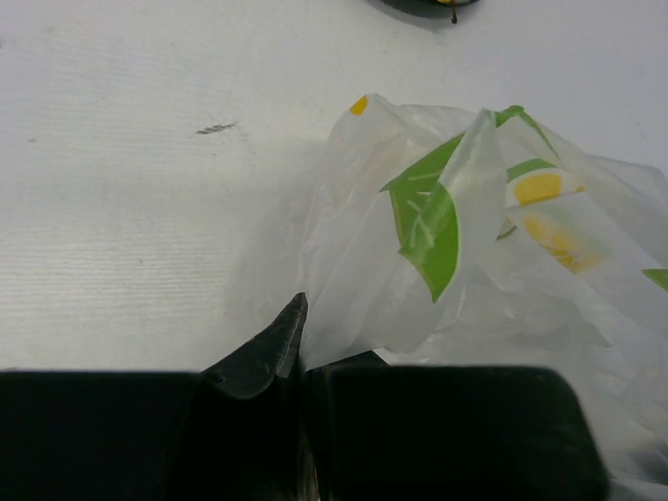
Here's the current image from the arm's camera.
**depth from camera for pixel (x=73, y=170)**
23.5 cm

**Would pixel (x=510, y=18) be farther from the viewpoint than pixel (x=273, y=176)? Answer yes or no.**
yes

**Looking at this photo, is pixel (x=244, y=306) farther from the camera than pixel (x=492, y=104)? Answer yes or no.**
no

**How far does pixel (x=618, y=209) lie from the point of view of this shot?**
28.9 cm

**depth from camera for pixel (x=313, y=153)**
30.3 cm

